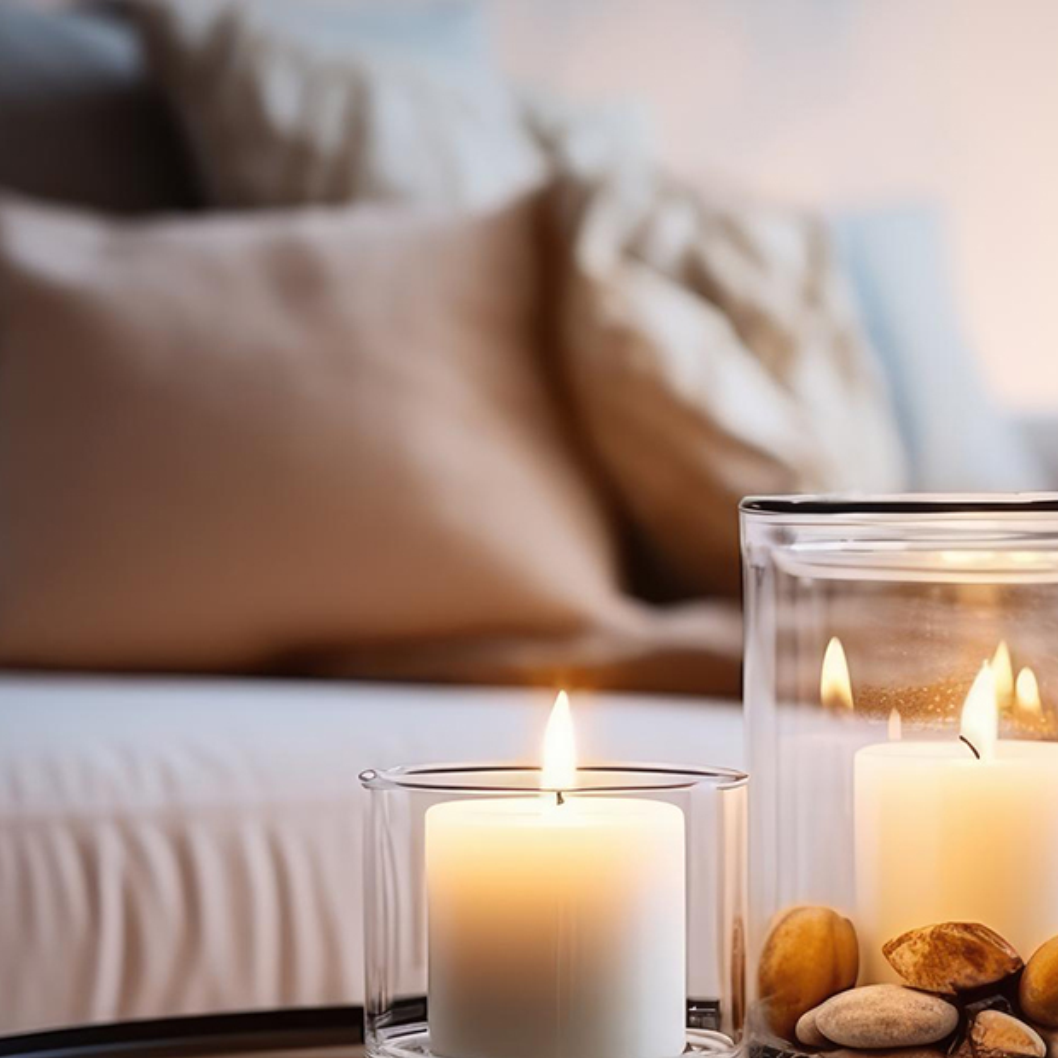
The light blue pillow at (930,355) — depth?
[A] 279 cm
[B] 141 cm
A
Give the depth of the small glass votive holder at (555,944) relative to the camera.
[A] 140 cm
[B] 441 cm
[C] 205 cm
[D] 301 cm
A
